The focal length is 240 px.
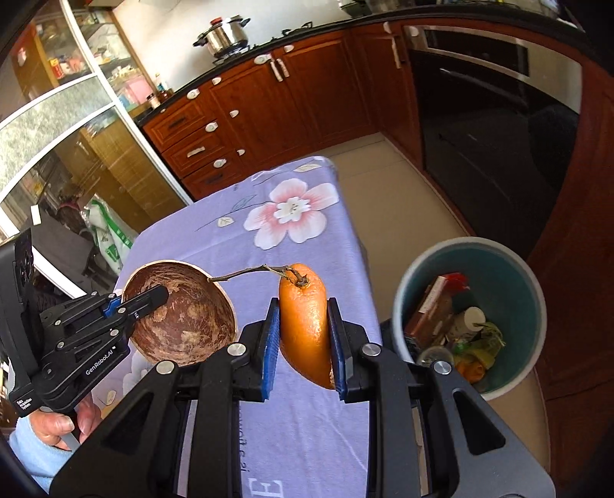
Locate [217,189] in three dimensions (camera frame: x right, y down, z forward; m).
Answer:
(-0.554, -0.362, 1.396)

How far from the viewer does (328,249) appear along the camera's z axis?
0.310 metres

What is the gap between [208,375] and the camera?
61 millimetres

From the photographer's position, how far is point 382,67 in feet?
2.412

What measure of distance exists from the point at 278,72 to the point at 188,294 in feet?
3.806

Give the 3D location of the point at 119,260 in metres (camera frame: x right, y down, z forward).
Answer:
(-1.002, 0.074, 0.993)

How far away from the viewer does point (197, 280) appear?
0.181 m

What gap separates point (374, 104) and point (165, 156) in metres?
1.242

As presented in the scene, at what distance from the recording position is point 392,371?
2.46 inches

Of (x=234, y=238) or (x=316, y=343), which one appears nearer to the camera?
(x=316, y=343)

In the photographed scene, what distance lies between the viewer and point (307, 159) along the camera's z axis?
47.7cm

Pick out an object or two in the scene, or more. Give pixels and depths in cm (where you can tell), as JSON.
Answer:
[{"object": "orange peel", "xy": [305, 326], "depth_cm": 10.0}, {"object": "glass-door cupboard", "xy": [69, 126]}, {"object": "bin", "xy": [518, 284]}]

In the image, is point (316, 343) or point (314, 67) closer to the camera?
point (316, 343)

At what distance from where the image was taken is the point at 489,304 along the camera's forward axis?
1.087 ft

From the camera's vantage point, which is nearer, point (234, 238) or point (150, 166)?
point (234, 238)

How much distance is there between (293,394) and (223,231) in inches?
12.32

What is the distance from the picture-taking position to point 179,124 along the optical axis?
1042 millimetres
